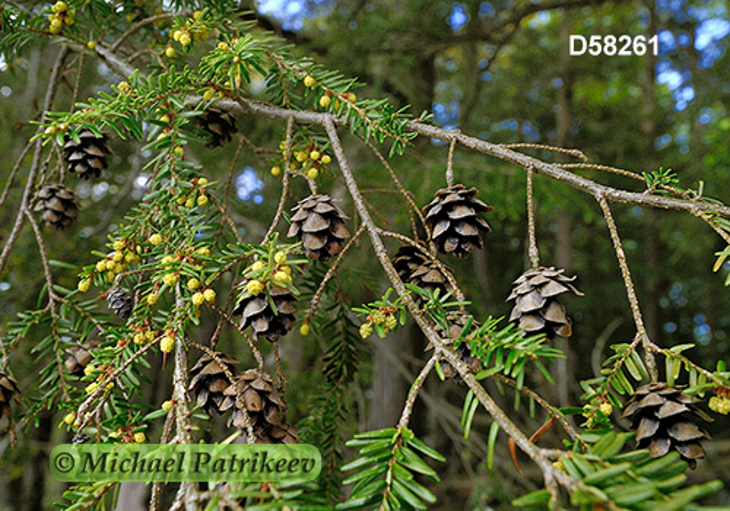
- which is deeper the surface at 180,237 or the dark dried cone located at 666,421
- The surface at 180,237
- More than 3 in between the camera and the surface at 113,356?
- Yep
- Let me check the distance from the surface at 113,356 to the dark dried cone located at 666,421. Answer in inches.
- About 4.9 in
- At what distance from the camera does the surface at 667,413 appear in inches?
- About 5.5 in
- Range to the surface at 167,88 in inches?
- About 6.7 in
- For the log: distance between the surface at 180,237 and the surface at 167,88 in inches?
- About 1.5 in
